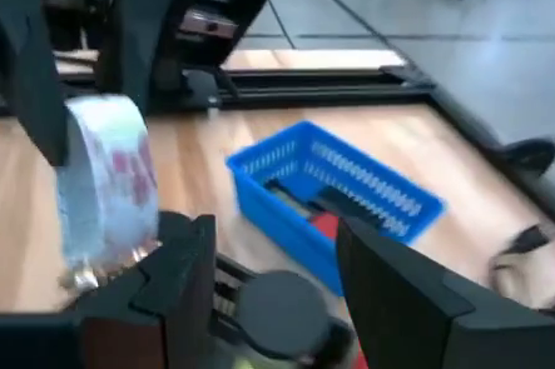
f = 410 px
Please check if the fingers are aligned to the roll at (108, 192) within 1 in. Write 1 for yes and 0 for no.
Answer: 0
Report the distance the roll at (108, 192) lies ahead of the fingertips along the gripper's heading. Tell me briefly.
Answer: About 0.7 in along the axis.
